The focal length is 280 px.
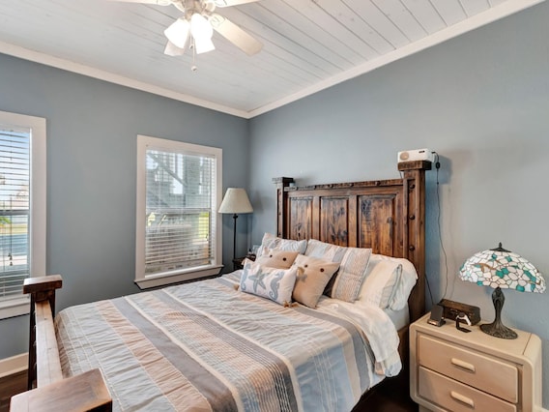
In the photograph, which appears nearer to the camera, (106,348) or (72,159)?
(106,348)

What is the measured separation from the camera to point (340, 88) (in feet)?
9.30

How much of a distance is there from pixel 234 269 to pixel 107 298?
148 centimetres

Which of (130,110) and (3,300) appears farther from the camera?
(130,110)

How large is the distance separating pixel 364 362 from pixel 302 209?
5.57 feet

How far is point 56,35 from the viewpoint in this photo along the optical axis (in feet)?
7.06

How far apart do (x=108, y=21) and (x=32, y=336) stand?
2.08 metres

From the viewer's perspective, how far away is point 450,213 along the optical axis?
2.09 meters

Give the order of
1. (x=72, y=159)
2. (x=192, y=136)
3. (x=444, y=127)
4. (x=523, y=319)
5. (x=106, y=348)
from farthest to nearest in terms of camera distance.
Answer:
(x=192, y=136), (x=72, y=159), (x=444, y=127), (x=523, y=319), (x=106, y=348)

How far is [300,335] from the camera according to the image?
151 centimetres

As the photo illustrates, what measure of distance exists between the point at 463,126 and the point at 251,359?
212 centimetres

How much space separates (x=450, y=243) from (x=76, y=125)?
3389mm

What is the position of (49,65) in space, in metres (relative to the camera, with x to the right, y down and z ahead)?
(-1.98, -1.24, 2.47)

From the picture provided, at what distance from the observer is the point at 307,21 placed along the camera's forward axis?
200 cm

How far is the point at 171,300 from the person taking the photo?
6.75ft

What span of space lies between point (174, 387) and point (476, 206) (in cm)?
214

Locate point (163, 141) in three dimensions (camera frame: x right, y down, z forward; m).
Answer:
(-1.24, -0.72, 3.15)

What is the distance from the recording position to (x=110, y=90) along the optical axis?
2809 millimetres

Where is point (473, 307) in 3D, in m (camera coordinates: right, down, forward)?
(1.34, 0.68, 1.87)

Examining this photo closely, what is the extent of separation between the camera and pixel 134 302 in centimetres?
201

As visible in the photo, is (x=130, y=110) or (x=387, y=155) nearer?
(x=387, y=155)

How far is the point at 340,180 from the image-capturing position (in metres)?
2.81

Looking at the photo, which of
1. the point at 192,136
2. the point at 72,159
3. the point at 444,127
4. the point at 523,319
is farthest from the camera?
the point at 192,136
